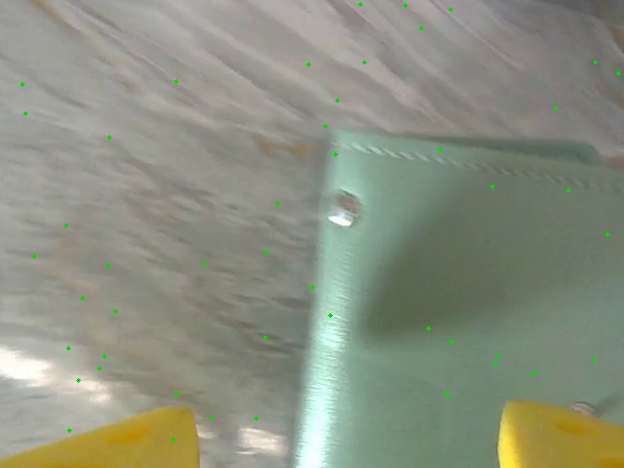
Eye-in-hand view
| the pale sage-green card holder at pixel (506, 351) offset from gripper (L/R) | 0.032 meters right |
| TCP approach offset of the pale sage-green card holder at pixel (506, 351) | 0.018 meters |
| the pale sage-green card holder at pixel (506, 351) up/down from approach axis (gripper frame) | 0.003 meters up |
